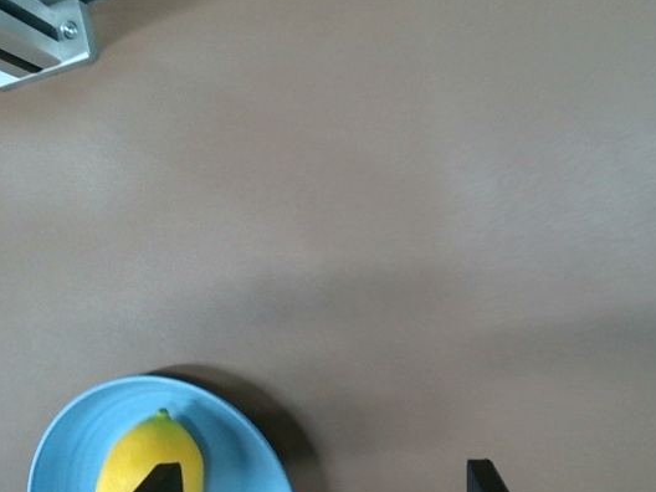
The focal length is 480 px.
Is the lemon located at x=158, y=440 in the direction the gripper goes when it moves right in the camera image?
No
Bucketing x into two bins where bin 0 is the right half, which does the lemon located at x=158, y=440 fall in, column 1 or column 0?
Column 1
